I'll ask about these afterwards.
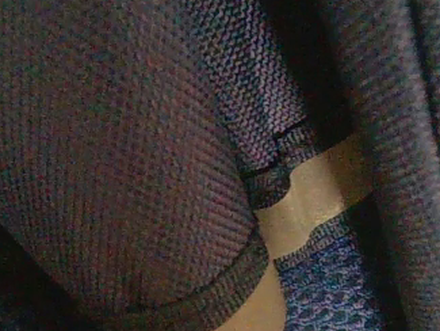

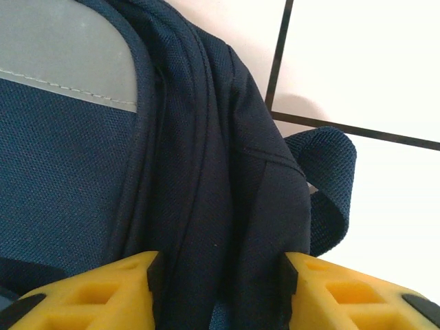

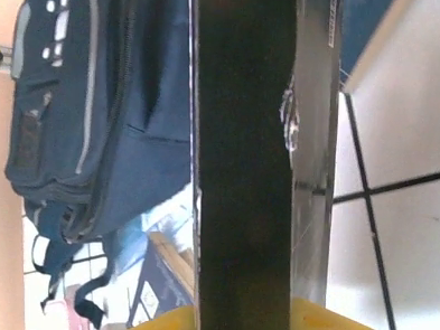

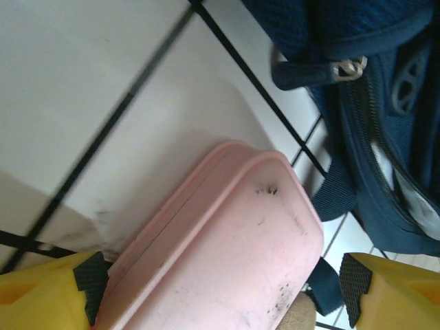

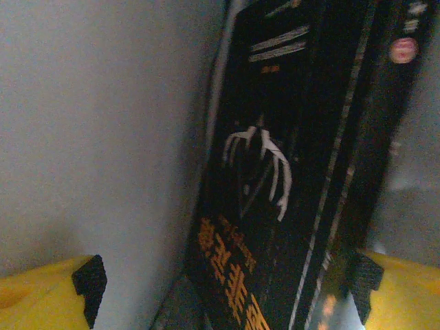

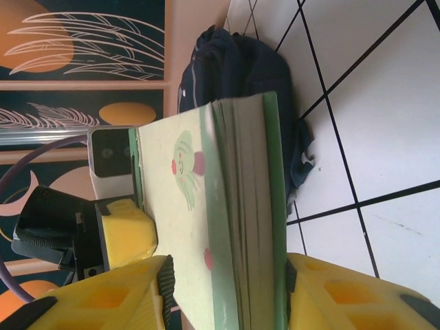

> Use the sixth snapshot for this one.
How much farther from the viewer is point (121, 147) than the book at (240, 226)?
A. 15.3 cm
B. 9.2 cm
A.
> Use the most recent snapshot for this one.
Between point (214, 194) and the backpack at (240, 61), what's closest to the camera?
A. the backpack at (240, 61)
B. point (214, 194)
B.
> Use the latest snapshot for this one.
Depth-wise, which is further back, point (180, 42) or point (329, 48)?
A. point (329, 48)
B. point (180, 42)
B.
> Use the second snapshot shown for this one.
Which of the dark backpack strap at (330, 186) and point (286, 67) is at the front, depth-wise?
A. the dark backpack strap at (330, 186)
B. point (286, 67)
A.
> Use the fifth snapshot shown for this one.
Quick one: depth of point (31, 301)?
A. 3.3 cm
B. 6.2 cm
B.
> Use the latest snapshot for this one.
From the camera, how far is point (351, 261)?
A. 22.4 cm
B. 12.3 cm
A.
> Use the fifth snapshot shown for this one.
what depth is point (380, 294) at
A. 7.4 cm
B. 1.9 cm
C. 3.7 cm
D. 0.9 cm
A.
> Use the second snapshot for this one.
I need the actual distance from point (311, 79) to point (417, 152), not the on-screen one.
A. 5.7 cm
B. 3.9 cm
A.
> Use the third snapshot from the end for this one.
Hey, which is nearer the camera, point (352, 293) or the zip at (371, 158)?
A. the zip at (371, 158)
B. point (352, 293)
B.
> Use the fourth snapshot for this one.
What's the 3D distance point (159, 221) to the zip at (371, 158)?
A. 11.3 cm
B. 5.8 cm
A.
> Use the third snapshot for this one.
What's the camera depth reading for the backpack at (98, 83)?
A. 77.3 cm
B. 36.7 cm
B.
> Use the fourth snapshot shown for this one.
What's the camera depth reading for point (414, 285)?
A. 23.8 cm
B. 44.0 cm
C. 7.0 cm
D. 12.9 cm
C.
